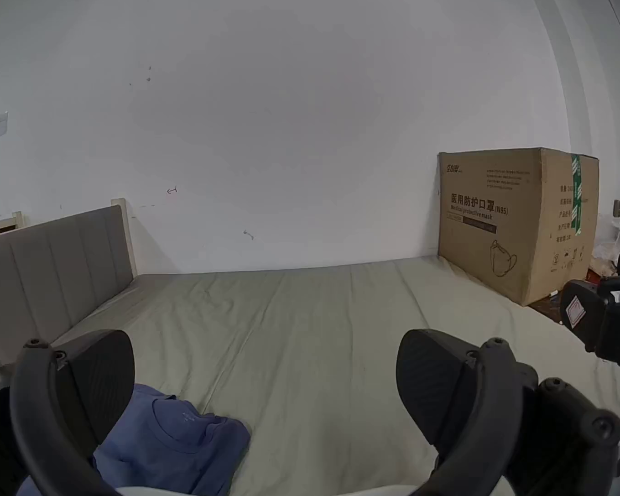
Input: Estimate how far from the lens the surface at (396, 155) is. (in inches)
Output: 43.2in
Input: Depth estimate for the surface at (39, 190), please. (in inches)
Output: 34.4in
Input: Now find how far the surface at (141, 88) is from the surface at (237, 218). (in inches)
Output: 30.3in
